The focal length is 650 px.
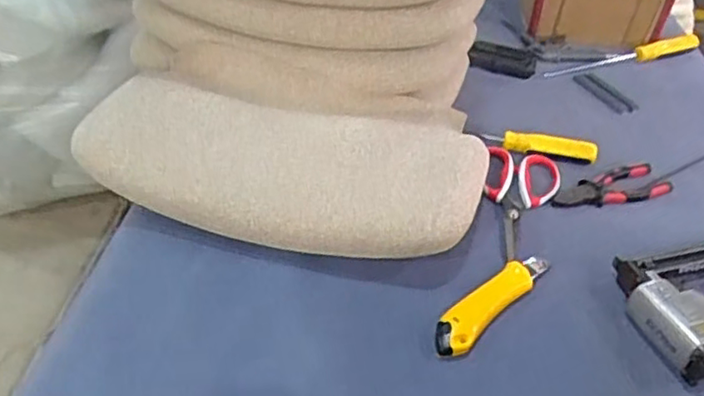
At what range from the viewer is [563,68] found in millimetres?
967

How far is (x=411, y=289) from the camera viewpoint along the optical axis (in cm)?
63.0

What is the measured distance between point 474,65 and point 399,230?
0.407 metres

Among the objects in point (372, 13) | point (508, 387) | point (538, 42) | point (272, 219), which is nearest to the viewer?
point (508, 387)

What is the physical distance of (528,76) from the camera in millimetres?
948

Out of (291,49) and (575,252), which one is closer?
(575,252)

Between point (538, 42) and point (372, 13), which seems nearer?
point (372, 13)

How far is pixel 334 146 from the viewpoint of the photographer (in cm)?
68.6

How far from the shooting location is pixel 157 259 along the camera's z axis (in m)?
0.650

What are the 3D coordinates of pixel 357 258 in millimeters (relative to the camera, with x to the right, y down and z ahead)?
(5, 59, 633)

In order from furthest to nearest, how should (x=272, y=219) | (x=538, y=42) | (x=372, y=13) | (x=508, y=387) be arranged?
1. (x=538, y=42)
2. (x=372, y=13)
3. (x=272, y=219)
4. (x=508, y=387)

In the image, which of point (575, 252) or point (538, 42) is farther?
point (538, 42)

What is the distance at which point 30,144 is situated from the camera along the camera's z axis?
4.851ft

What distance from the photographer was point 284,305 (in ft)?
1.978

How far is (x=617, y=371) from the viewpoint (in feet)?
1.911

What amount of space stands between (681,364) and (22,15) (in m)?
1.260

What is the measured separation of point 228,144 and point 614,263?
41.5 cm

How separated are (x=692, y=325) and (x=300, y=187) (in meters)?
0.380

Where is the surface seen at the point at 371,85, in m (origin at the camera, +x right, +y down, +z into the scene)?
(0.023, -0.132, 0.754)

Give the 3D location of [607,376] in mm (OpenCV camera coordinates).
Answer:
(229, 160, 578)

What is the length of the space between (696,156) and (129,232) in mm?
700

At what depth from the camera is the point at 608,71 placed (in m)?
0.972

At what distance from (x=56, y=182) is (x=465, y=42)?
1214mm
